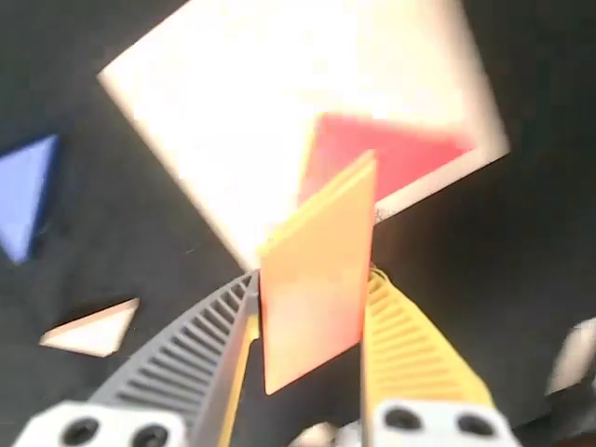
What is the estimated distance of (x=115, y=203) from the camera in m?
0.201

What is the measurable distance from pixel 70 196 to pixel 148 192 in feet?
0.123

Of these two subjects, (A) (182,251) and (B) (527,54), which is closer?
(B) (527,54)

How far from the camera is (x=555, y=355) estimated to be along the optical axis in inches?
9.53

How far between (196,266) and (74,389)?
0.124 metres

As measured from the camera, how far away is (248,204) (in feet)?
0.644

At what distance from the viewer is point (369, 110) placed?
17.4 cm

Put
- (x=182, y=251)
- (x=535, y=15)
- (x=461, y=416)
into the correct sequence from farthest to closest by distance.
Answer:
(x=182, y=251), (x=535, y=15), (x=461, y=416)

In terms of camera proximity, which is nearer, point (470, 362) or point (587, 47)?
point (587, 47)

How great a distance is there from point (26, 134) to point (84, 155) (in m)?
0.026

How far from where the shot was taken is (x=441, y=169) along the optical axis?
0.186 m

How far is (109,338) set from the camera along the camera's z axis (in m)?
0.238

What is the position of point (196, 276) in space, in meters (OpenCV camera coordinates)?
(-0.047, 0.030, 0.220)

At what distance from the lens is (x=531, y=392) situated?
0.841 ft

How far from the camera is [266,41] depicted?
162 mm

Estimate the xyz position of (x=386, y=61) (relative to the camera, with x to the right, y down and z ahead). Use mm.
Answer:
(38, -60, 164)

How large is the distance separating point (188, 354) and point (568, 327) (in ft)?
0.743

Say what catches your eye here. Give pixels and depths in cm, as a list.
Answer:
- red triangle (396, 154): 18.2 cm
- tray (270, 93): 17.1 cm
- dark blue triangle (23, 191): 18.3 cm
- tan triangle (90, 328): 23.1 cm
